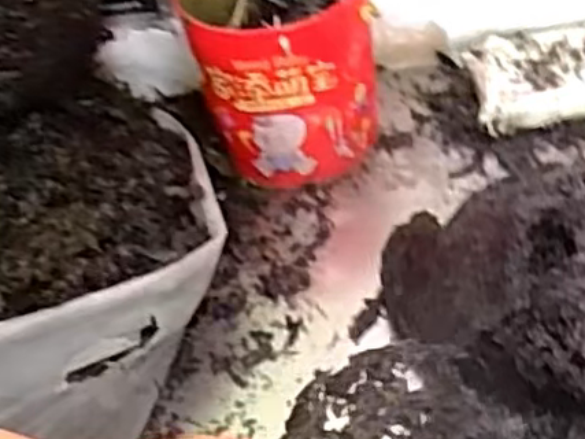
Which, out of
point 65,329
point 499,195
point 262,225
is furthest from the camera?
point 262,225

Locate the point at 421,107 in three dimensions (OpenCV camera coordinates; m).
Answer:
(0.134, -0.115, 0.900)

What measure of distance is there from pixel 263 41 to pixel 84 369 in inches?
11.64

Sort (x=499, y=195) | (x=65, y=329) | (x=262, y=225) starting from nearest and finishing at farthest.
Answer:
(x=65, y=329) < (x=499, y=195) < (x=262, y=225)

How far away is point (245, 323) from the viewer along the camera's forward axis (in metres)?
0.755

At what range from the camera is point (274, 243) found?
81.1 cm

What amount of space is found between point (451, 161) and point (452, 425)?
18.40 inches

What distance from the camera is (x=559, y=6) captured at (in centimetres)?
95.9

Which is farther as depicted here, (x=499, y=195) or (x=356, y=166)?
(x=356, y=166)

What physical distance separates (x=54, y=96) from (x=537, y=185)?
41.9 centimetres

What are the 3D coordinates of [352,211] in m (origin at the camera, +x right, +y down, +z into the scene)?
(0.059, -0.007, 0.839)

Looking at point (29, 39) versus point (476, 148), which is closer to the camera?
point (29, 39)

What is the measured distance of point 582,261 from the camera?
653 mm

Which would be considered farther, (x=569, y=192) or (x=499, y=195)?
(x=499, y=195)

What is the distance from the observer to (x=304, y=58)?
0.743m

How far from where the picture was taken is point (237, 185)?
858mm

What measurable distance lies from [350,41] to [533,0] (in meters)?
0.307

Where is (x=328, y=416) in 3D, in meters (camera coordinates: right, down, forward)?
(0.017, 0.093, 0.411)

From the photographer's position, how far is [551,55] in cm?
88.2

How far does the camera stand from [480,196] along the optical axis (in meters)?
0.746

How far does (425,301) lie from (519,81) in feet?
0.974

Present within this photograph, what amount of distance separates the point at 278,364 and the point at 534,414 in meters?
0.211

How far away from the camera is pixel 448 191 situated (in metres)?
0.816
